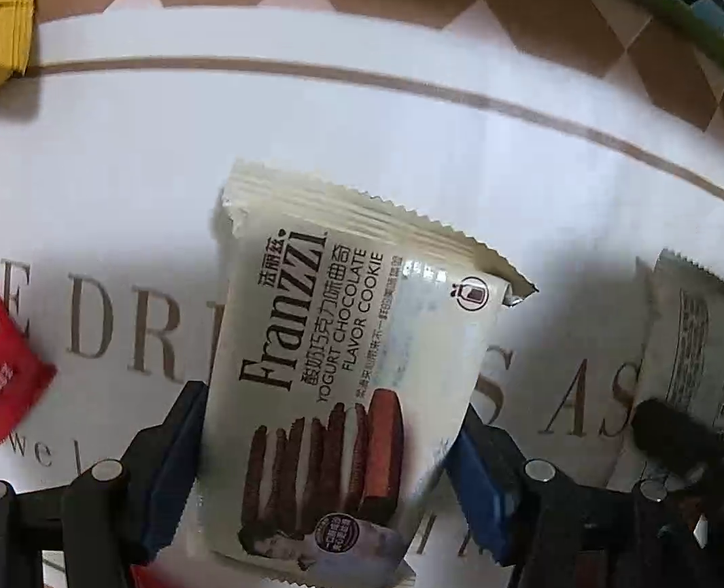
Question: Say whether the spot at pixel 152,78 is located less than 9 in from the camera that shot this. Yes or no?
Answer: yes

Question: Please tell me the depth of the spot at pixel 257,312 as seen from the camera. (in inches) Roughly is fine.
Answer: It's 3 in away.

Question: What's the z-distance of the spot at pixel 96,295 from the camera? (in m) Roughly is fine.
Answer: I'd say 0.13 m.

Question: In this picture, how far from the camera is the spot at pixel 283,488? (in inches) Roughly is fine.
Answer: The spot at pixel 283,488 sits about 3 in away.

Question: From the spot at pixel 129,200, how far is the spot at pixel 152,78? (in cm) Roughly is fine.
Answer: That's roughly 4 cm.

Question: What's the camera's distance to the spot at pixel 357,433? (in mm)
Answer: Roughly 84 mm from the viewpoint.

